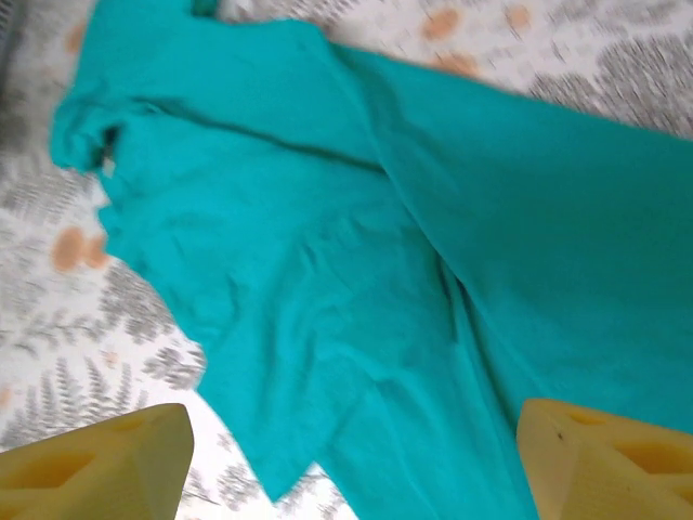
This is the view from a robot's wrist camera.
How should I move, left or right, to get my gripper in line with the green fabric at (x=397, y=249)? Reply in plain English.
Confirmed: right.

how far do I still have to push forward to be even with the green fabric
[centimeters] Round it. Reply in plain English.
It's 14 cm.

